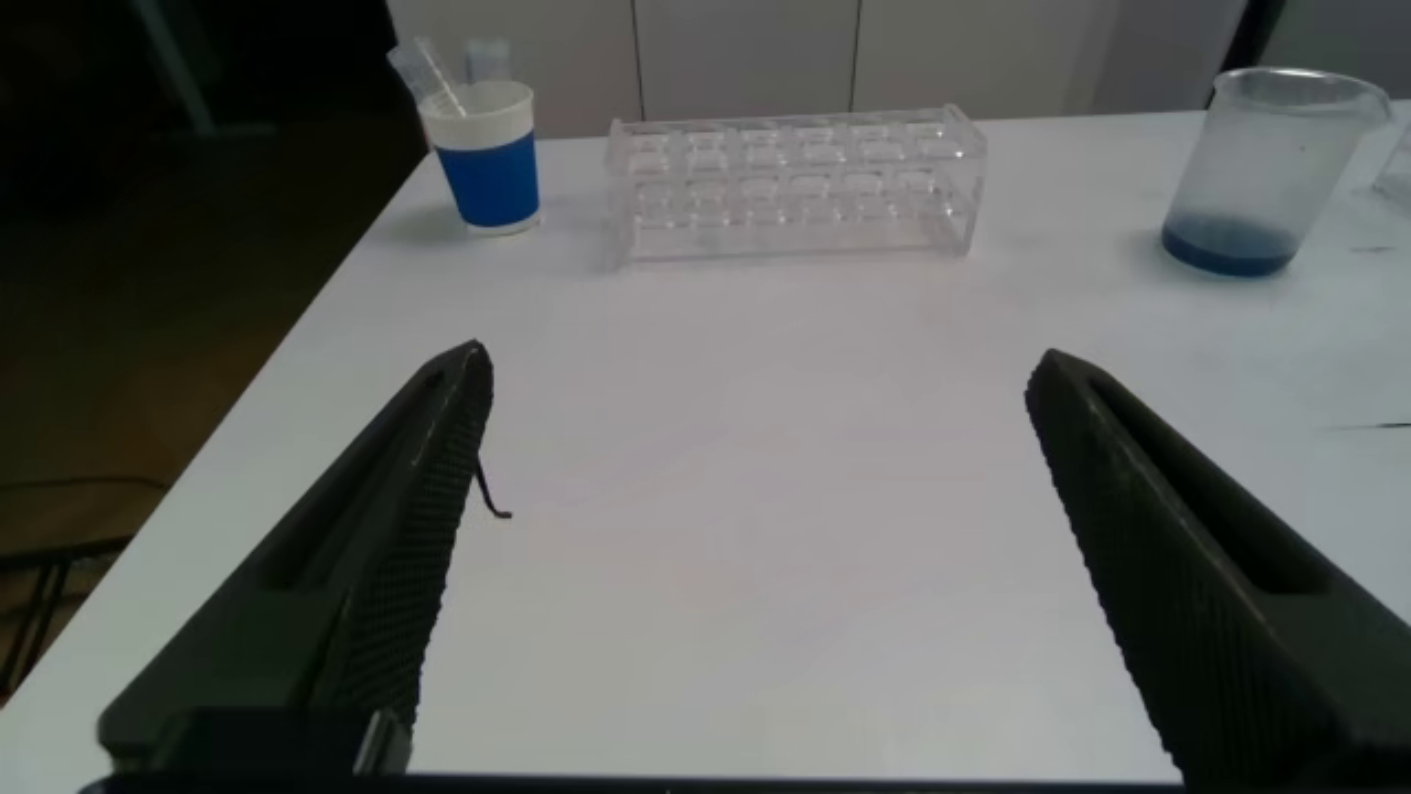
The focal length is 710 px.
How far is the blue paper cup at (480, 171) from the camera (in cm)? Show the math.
Real size ≈ 10.5 cm
Endpoints: (475, 85), (484, 234)
Apparent size = √((484 − 475)² + (234 − 85)²) = 149 px
Distance = focal length × real size ÷ apparent size = 710 × 10.5 ÷ 149 = 50.0 cm
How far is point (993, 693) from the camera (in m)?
0.25
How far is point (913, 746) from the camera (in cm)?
24.0
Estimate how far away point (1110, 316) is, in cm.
41.5
